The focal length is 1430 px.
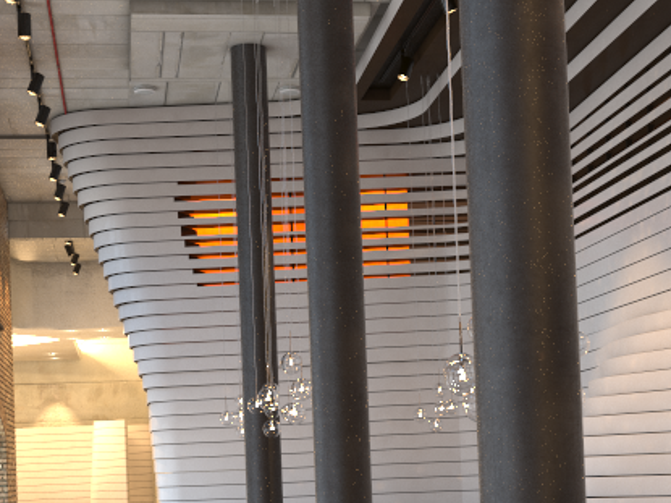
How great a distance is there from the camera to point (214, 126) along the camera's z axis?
1791 cm

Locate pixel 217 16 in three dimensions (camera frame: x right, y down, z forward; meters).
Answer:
(-1.14, -2.24, 14.17)

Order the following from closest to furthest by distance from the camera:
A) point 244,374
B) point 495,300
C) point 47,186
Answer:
point 495,300
point 244,374
point 47,186

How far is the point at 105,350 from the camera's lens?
125 feet

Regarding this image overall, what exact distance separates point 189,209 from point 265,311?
3589 millimetres

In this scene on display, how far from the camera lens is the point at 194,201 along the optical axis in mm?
17905

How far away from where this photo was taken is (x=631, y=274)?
13578 millimetres

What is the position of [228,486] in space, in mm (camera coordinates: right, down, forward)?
(-1338, 2934, 17661)

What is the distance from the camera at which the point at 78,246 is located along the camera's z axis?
2836 cm

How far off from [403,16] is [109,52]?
3415 millimetres

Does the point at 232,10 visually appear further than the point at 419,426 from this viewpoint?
No

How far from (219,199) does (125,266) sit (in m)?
1.97

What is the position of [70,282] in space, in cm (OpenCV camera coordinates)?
(-561, 67, 3029)

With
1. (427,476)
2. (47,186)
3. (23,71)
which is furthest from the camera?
(47,186)

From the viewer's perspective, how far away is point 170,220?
17.9 metres

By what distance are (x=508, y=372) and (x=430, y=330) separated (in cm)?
1278

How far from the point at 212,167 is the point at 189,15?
404 cm

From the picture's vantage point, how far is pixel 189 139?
17.9 m

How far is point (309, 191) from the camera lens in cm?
951

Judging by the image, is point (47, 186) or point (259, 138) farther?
point (47, 186)

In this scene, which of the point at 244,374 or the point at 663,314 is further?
the point at 244,374

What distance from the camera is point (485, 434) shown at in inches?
195

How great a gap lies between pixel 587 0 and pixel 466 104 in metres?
8.19
